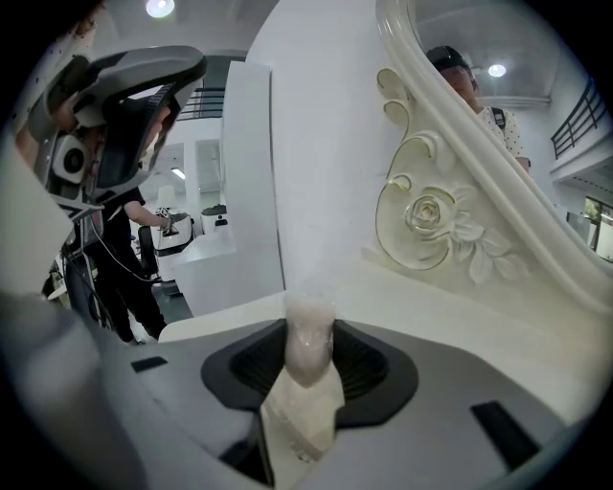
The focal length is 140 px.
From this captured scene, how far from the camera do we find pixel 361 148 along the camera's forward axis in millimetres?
256

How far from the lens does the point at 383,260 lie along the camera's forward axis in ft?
0.731

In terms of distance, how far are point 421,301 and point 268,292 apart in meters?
0.871

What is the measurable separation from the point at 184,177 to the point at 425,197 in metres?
3.146

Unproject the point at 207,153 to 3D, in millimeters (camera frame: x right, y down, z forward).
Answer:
(-1937, -1788, 2129)

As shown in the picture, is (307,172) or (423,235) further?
(307,172)

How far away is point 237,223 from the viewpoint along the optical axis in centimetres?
69.8

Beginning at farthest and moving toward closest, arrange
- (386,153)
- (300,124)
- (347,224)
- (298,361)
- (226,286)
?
(226,286) > (300,124) > (347,224) > (386,153) > (298,361)

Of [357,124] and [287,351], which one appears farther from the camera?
[357,124]

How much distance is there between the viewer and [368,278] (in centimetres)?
21.6

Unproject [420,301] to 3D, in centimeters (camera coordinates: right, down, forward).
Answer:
(13.8, 6.8, 15.0)

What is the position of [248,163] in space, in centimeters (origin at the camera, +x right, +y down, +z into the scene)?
(-31.4, -43.6, 65.3)

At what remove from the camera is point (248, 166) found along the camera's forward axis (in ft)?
2.156

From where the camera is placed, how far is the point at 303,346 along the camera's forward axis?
0.290 ft

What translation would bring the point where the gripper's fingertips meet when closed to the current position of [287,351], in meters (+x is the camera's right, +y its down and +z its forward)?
(-0.009, 0.022, -0.016)

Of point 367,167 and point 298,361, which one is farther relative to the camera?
point 367,167

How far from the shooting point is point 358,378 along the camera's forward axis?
64 mm

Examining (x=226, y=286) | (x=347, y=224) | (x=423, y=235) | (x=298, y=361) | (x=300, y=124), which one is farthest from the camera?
(x=226, y=286)

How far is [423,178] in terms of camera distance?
0.144 metres

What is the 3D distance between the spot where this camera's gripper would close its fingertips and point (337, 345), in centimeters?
3.5

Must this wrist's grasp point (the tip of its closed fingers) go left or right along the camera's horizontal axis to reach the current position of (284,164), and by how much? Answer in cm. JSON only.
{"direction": "left", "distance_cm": 10.4}

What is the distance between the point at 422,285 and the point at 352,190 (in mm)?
238

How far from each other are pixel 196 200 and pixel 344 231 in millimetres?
2839

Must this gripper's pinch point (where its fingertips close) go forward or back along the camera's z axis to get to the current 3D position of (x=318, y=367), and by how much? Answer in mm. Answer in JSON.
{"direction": "back", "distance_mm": 23}

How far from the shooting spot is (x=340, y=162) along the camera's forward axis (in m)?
0.318

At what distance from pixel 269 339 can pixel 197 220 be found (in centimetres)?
286.8

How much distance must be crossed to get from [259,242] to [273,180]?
356 millimetres
